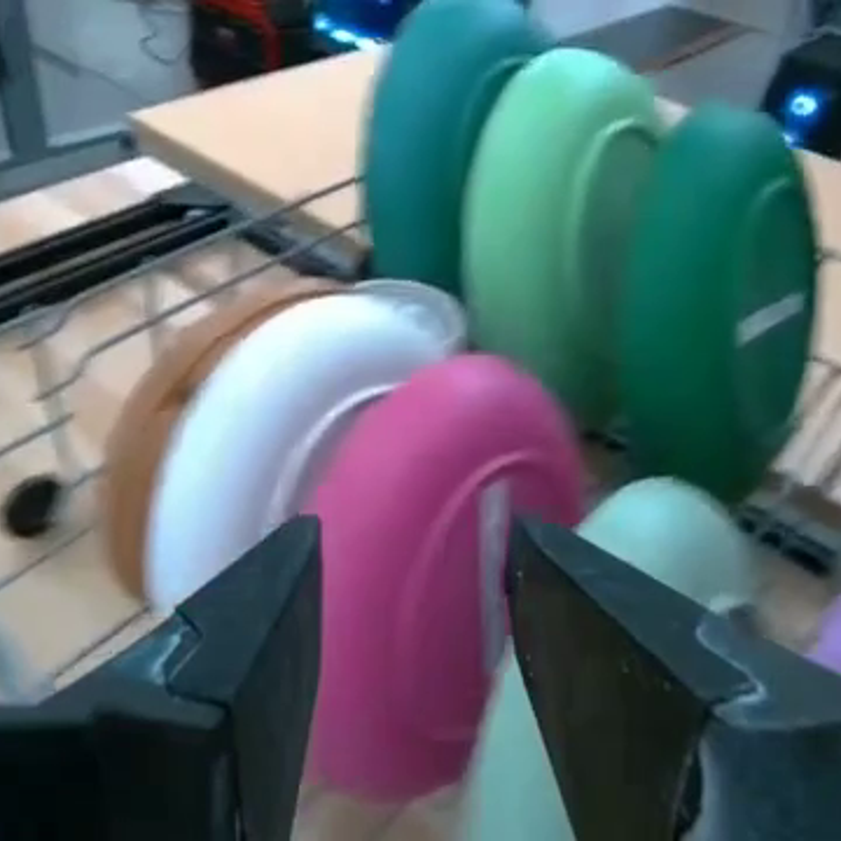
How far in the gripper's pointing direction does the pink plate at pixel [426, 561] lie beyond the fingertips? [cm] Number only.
13.6
